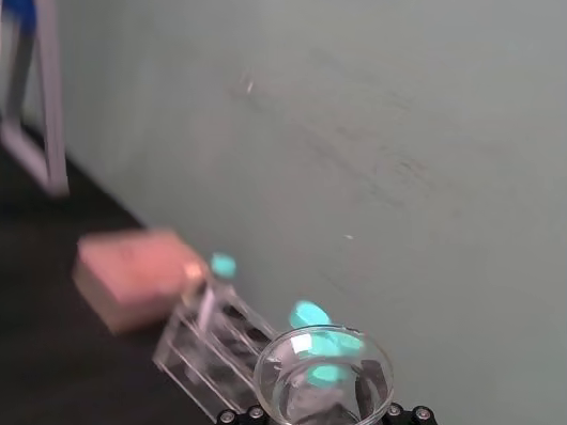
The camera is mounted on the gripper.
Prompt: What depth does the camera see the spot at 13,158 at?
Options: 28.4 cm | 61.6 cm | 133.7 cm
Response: 61.6 cm

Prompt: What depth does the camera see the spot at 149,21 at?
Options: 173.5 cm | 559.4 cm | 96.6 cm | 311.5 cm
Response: 96.6 cm

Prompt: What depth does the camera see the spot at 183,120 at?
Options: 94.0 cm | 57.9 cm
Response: 94.0 cm

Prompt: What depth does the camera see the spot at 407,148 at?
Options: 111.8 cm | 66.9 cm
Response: 66.9 cm

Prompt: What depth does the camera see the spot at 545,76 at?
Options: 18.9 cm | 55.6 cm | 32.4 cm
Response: 55.6 cm

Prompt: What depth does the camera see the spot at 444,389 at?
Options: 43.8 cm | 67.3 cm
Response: 67.3 cm

